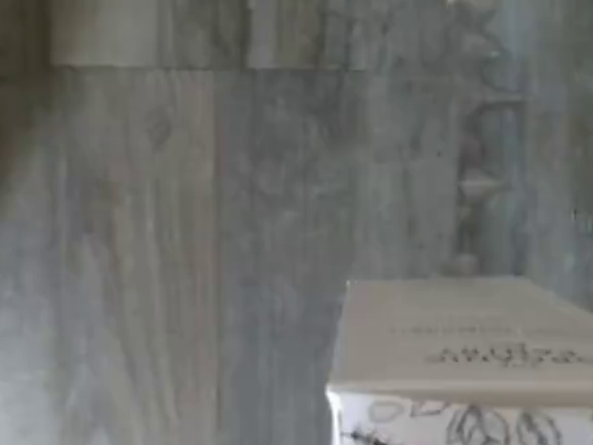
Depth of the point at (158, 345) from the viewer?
Approximately 48.0 centimeters.
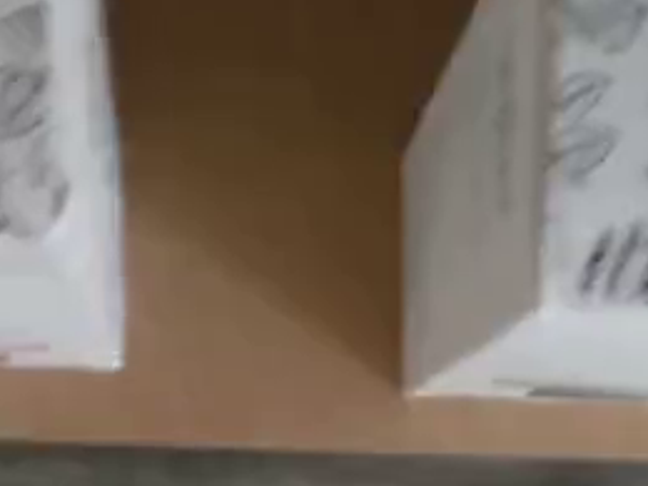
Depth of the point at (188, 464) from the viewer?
Approximately 46.2 centimeters.
